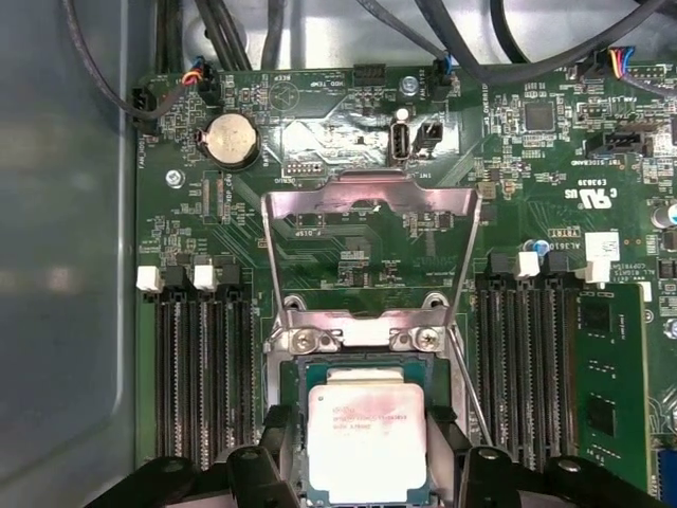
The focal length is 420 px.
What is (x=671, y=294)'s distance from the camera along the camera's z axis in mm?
162

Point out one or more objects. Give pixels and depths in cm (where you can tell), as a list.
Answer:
- green motherboard (529,191): 16.5 cm
- thin silver cpu cover (370,189)

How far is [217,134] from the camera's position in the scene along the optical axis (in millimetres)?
163

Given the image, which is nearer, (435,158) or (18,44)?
(18,44)

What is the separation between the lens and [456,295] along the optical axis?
16.2cm

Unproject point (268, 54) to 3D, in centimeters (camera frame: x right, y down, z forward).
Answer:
(-3.0, -9.0, 18.4)

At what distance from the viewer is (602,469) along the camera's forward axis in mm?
103

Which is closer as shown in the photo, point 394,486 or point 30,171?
point 30,171

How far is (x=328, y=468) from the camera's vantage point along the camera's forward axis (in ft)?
0.51

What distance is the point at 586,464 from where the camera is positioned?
10.5 cm

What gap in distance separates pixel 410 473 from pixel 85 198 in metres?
0.15

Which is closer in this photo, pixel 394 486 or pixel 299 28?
pixel 394 486

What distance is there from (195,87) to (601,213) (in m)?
0.17

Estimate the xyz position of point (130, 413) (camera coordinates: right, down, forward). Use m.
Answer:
(-0.079, 0.060, 0.161)

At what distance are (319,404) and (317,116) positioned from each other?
0.367 ft

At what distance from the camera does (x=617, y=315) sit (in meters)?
0.14

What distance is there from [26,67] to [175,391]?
11.6 cm

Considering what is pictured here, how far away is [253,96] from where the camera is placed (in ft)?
0.56
